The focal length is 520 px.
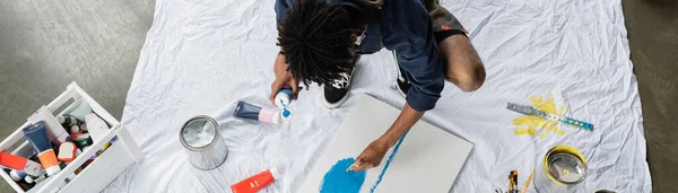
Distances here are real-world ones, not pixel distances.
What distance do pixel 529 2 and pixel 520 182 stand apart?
2.13 feet

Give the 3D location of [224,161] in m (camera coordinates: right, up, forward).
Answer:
(-0.33, -0.19, 1.50)

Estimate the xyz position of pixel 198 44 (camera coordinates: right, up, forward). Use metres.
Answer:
(-0.46, 0.17, 1.72)

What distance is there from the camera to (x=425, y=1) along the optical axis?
4.43 ft

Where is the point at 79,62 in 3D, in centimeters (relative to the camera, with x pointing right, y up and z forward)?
(-88, 12, 177)

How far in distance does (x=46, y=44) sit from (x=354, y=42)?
51.6 inches

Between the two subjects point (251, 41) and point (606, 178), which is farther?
point (251, 41)

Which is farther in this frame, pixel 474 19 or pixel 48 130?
pixel 474 19

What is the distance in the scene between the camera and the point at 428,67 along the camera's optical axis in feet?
3.87

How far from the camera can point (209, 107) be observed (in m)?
1.60

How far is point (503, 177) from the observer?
57.7 inches

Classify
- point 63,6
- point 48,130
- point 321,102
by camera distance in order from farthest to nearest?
point 63,6
point 321,102
point 48,130

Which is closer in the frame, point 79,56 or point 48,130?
point 48,130

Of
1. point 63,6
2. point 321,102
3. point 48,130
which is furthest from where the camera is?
point 63,6

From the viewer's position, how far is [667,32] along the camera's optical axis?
1.77 m

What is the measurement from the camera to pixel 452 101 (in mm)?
1586

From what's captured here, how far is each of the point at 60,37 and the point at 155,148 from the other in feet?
2.06

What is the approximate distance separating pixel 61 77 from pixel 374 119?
106cm

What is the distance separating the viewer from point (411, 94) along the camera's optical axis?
1.25m

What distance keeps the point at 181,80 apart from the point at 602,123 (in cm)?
129

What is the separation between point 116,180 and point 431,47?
0.96m

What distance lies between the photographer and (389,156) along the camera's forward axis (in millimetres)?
1467

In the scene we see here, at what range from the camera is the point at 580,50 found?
166 centimetres
